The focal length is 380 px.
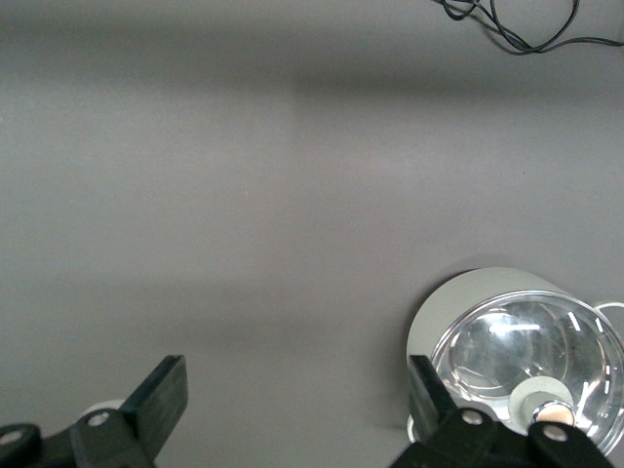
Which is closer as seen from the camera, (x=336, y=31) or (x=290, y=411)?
(x=336, y=31)

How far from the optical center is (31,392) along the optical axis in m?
0.624

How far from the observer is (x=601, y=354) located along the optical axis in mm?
486

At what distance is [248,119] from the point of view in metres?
0.557

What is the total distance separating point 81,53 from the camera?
0.558m

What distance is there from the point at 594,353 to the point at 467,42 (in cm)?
45.8

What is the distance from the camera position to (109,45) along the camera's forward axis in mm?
555

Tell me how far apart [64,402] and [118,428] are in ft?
2.214

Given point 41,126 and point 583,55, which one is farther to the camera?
point 41,126

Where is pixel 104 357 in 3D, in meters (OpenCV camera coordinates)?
(-0.342, 0.199, 0.611)

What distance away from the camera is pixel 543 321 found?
52.1cm

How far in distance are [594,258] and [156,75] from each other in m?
0.705

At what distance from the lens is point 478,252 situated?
1.847 feet

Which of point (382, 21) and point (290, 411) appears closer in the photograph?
point (382, 21)

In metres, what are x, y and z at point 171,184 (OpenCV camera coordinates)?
(-0.219, -0.077, 0.574)

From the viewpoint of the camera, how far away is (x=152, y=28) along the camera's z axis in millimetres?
549

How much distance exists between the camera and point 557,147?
54.0 centimetres

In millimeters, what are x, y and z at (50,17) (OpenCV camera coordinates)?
(-391, -323, 554)

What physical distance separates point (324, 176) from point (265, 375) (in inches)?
12.89

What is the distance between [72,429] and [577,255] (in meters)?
0.645

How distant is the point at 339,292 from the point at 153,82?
421 mm
